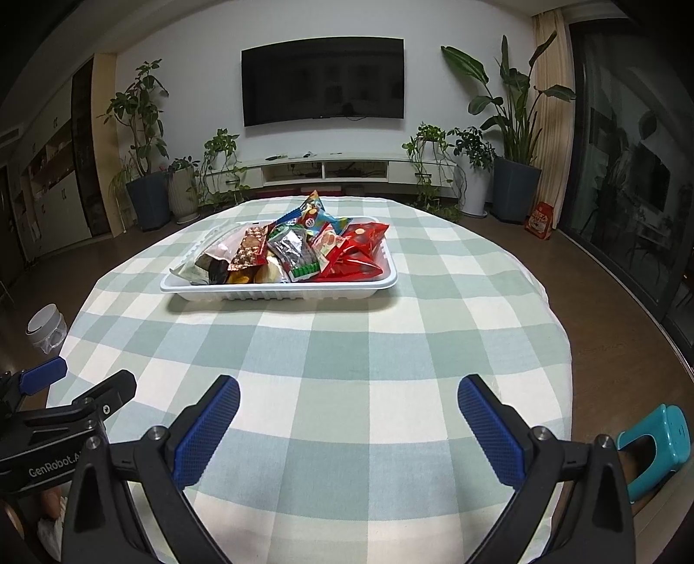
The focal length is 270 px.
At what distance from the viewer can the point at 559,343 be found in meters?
0.207

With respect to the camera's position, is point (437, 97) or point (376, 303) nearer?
point (376, 303)

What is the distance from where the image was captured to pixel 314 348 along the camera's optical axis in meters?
0.227

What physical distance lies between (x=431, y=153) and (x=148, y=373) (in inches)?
83.53

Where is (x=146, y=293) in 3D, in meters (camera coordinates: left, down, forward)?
(0.286, -0.010, 0.300)

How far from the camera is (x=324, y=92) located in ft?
5.471

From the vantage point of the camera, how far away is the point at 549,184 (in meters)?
1.682

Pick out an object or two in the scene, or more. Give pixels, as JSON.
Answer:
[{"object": "teal stool", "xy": [661, 451]}]

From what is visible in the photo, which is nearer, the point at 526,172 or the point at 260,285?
the point at 260,285

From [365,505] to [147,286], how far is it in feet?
1.270

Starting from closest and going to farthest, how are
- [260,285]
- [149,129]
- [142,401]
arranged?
[142,401] → [260,285] → [149,129]

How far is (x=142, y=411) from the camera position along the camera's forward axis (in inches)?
6.28

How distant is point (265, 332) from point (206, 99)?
252.9 centimetres

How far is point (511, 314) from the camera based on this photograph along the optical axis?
25.0 centimetres

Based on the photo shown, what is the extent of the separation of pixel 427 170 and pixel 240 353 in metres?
1.975

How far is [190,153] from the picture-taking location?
184.7cm

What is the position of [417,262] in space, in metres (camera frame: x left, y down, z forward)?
(-0.095, -0.051, 0.348)

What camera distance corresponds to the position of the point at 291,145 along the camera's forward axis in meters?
1.964
